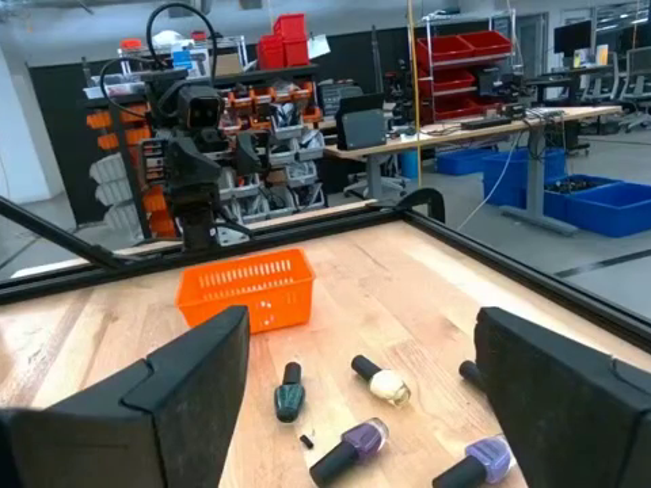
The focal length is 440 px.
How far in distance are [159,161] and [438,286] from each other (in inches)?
14.93

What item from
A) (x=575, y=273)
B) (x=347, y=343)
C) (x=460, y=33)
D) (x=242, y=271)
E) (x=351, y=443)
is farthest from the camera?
(x=460, y=33)

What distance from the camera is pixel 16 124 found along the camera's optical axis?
410.5 centimetres

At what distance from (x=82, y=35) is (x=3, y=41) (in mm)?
671

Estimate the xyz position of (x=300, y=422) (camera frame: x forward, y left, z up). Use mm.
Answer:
(343, 20, -140)

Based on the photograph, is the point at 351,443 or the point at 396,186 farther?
the point at 396,186

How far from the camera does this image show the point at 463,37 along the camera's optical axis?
15.193 feet

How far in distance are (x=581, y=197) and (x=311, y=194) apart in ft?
5.858

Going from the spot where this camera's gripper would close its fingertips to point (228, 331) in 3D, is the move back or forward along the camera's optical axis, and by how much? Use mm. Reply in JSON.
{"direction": "back", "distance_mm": 21}

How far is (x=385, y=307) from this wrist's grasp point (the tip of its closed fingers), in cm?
40.4

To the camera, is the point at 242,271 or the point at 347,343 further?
the point at 242,271

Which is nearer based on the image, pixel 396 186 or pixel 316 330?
pixel 316 330

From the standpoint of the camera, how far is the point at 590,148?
4891 millimetres

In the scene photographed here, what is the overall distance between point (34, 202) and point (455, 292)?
491.0 cm

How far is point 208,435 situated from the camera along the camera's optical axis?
0.078 metres

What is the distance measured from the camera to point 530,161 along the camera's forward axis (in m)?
2.943

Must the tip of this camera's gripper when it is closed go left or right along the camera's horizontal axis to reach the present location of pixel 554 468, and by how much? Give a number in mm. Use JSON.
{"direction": "right", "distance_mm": 32}

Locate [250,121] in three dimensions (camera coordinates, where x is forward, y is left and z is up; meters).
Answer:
(2.281, 0.392, 0.636)

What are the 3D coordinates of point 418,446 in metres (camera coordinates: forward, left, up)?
(0.306, -0.065, -0.142)

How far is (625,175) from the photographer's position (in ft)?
12.518

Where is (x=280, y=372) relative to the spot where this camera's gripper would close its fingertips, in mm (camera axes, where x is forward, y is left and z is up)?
(303, 51, -101)

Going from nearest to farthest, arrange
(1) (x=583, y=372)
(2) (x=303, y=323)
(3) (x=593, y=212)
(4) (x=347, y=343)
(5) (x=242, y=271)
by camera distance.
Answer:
(1) (x=583, y=372)
(4) (x=347, y=343)
(2) (x=303, y=323)
(5) (x=242, y=271)
(3) (x=593, y=212)

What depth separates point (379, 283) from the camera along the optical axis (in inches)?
22.32

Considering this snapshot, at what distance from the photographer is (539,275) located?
0.497 metres

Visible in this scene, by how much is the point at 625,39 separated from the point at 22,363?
6146 mm

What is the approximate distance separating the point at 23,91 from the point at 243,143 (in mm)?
4599

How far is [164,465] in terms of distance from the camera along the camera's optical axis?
0.062 metres
